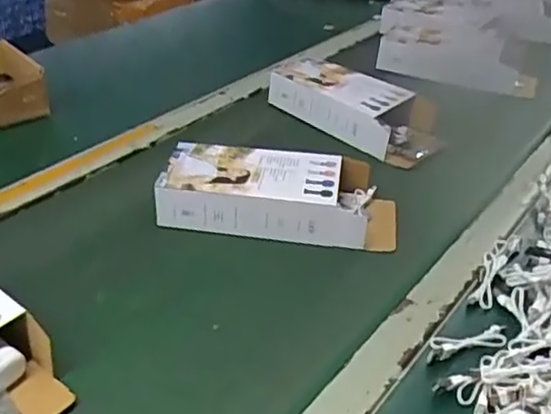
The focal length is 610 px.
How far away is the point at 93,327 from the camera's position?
527 millimetres

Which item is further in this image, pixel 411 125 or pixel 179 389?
pixel 411 125

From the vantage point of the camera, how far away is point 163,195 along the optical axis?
637mm

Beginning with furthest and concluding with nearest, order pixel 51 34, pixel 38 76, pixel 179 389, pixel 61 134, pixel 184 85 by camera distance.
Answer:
1. pixel 51 34
2. pixel 184 85
3. pixel 61 134
4. pixel 38 76
5. pixel 179 389

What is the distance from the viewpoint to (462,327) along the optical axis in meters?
0.543

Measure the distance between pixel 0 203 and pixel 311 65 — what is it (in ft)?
1.515

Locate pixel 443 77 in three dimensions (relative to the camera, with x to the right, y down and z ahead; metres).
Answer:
(0.282, -0.217, 1.027)

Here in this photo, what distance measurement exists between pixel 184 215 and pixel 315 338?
19.1 cm

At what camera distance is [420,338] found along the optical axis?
0.536m

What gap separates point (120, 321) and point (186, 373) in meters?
0.077

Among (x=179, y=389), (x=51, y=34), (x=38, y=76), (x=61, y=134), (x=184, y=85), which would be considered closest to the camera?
(x=179, y=389)

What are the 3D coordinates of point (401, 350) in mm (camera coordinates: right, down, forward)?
(107, 121, 522)

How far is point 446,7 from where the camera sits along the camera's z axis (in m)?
1.171

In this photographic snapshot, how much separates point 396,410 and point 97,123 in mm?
1339

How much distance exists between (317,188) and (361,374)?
20.9 cm

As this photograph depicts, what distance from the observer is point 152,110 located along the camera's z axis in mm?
1589

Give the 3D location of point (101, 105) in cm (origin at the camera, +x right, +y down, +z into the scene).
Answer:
(-44.8, -26.3, 158.3)

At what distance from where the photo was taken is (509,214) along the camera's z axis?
0.691 metres

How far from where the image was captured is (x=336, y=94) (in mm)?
824

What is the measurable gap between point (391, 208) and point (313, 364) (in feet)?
0.731

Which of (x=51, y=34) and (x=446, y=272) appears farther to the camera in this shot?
(x=51, y=34)

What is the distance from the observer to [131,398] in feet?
1.609
